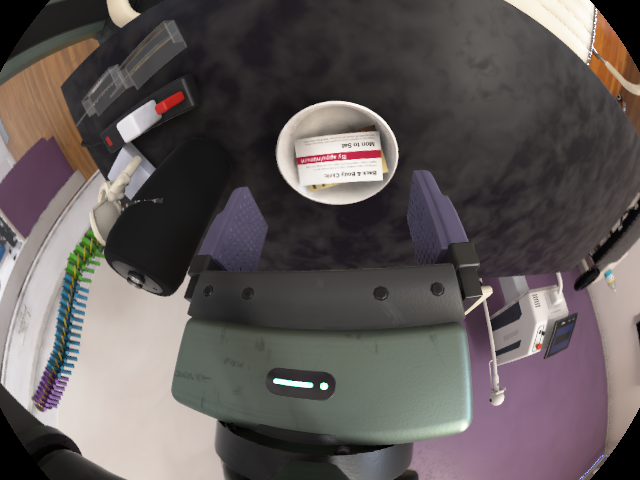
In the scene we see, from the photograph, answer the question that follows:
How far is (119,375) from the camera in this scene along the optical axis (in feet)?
0.999

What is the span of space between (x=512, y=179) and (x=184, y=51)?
0.465 meters

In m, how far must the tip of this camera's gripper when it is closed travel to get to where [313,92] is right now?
0.143

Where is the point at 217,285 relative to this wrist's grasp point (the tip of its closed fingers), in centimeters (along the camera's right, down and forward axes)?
(-4.5, 4.1, -5.5)

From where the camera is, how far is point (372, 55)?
0.152 meters

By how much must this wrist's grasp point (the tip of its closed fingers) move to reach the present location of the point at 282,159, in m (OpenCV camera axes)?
(-0.045, -0.058, 0.079)

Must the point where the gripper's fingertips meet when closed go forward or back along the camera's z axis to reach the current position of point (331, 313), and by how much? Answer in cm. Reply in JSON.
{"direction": "back", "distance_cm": 6.9}

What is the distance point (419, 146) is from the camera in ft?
0.744

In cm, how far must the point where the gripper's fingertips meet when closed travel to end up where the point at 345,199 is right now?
12.0

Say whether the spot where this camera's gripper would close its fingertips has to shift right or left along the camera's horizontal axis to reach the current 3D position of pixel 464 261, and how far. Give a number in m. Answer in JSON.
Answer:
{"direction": "right", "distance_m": 0.046}

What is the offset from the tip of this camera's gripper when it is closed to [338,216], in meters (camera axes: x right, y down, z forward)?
(0.022, -0.013, 0.206)

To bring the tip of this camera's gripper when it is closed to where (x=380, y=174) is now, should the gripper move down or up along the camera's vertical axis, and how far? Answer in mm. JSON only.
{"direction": "up", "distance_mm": 44}

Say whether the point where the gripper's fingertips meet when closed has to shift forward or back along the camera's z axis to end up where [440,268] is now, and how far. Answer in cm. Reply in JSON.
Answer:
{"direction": "back", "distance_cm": 6.7}

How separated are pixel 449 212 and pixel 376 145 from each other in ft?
0.470

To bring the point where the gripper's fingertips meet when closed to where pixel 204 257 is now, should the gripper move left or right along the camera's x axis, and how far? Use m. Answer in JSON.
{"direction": "left", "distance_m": 0.060}

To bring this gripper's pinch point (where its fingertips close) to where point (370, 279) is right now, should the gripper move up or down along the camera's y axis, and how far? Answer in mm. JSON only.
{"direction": "down", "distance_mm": 36}

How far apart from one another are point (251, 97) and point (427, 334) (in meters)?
0.253

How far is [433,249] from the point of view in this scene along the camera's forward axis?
84mm

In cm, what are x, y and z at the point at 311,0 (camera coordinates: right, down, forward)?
(-0.8, -21.4, 10.9)

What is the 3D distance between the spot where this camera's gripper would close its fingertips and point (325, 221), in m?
0.218
